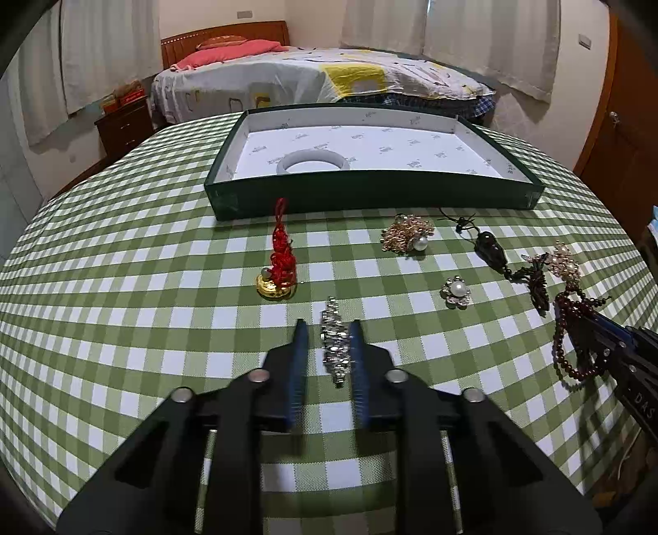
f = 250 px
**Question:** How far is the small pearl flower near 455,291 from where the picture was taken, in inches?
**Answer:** 5.5 in.

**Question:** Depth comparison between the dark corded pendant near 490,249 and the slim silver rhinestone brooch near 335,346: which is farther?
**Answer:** The dark corded pendant.

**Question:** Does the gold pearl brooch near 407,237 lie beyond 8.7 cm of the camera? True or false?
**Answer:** True.

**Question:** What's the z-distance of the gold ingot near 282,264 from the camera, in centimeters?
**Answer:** 14.6 cm.

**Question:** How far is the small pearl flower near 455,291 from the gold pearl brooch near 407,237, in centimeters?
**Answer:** 4.8 cm.

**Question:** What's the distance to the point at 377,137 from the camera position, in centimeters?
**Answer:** 29.8 cm.

